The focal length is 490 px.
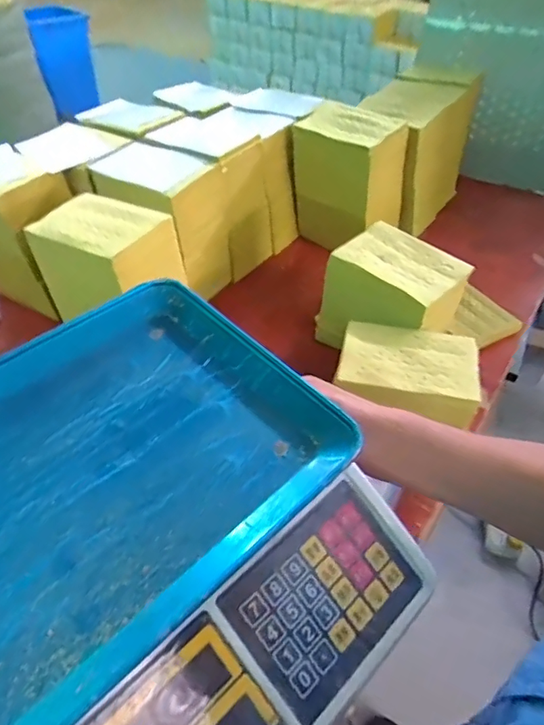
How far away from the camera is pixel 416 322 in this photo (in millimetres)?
645

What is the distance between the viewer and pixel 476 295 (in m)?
0.83

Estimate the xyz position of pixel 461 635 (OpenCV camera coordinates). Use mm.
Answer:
(487, 703, 1272)

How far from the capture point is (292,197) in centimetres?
93.5

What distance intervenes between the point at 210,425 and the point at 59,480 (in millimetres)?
105

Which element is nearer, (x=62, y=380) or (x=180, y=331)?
(x=62, y=380)

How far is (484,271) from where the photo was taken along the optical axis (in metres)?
1.01

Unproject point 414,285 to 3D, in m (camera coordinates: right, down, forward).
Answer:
(0.187, -0.102, 0.648)

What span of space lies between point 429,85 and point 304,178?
1.338ft

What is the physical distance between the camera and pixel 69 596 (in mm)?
279

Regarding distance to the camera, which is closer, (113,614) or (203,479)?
(113,614)

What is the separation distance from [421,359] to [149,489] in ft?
1.28

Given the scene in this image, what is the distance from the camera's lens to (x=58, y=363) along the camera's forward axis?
378 millimetres

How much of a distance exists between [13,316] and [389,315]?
24.24 inches

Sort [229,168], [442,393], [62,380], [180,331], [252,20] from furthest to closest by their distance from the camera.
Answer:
[252,20] → [229,168] → [442,393] → [180,331] → [62,380]

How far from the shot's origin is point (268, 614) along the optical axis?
0.31m

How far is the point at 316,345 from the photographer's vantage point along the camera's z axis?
805 millimetres

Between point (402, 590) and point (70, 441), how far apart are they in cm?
25.5

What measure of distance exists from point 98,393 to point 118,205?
386mm

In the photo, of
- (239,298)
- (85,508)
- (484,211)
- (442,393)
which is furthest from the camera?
(484,211)

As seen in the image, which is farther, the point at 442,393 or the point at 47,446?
the point at 442,393

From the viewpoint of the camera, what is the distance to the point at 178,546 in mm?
301

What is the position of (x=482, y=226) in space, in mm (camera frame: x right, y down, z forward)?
(464, -300, 1092)
